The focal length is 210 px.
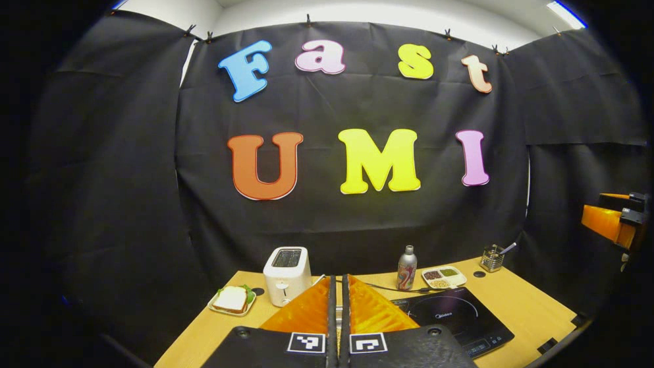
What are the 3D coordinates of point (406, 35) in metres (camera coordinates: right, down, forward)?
(0.372, -0.851, 0.749)

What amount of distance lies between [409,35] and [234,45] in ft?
2.846

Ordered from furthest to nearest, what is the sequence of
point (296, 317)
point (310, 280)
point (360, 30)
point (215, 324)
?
point (360, 30)
point (310, 280)
point (215, 324)
point (296, 317)

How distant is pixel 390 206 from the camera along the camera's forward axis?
2.740 feet

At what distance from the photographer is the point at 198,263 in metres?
0.789

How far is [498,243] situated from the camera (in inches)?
27.97

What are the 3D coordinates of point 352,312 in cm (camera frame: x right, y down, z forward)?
(1.2, 7.6, 9.0)

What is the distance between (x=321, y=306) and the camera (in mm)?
99

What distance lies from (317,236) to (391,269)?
0.389 metres

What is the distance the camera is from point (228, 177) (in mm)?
809

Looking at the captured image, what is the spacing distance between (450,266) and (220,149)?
1066 mm

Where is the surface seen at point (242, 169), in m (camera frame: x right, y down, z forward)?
(-0.346, -0.065, 0.806)

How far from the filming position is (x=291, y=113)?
2.591ft

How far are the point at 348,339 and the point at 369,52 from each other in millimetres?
1032

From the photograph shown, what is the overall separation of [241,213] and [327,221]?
1.184ft

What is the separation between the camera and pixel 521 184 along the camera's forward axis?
0.695 meters

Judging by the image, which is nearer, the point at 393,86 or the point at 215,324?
the point at 215,324

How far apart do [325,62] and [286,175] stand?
0.565m

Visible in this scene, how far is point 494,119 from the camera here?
2.424ft

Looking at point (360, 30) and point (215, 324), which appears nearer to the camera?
point (215, 324)

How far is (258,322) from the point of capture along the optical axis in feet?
1.500

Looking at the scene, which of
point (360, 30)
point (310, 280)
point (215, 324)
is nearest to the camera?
point (215, 324)

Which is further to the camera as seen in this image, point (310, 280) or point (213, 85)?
point (213, 85)
